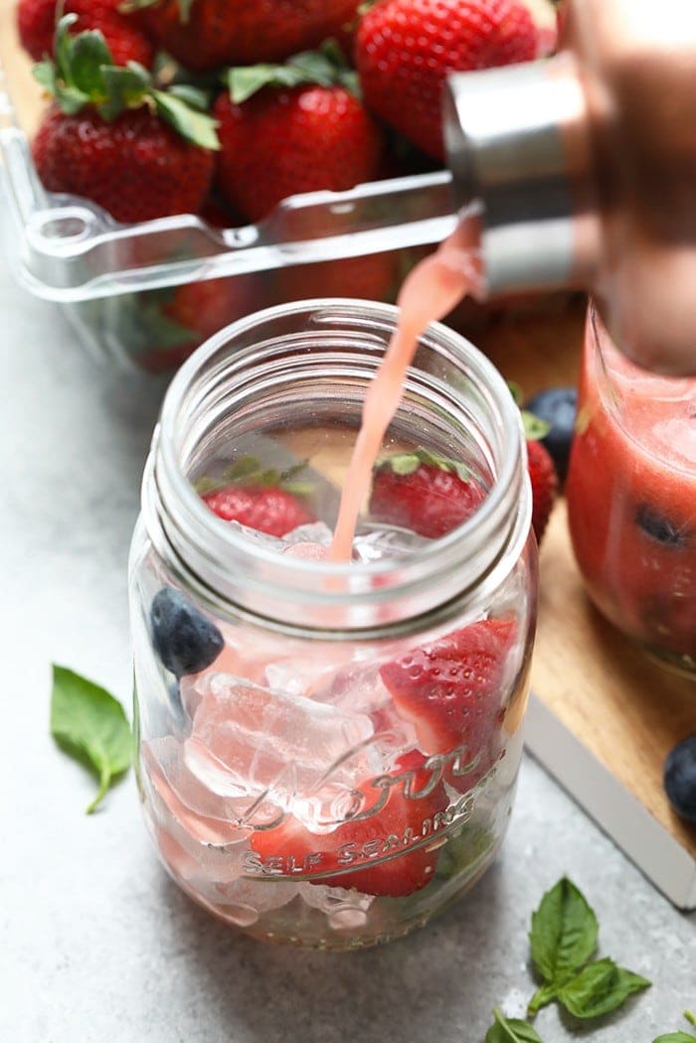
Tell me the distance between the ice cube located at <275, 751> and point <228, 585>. 3.7 cm.
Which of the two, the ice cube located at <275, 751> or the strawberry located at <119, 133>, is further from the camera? The strawberry.
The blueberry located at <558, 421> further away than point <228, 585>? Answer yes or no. Yes.
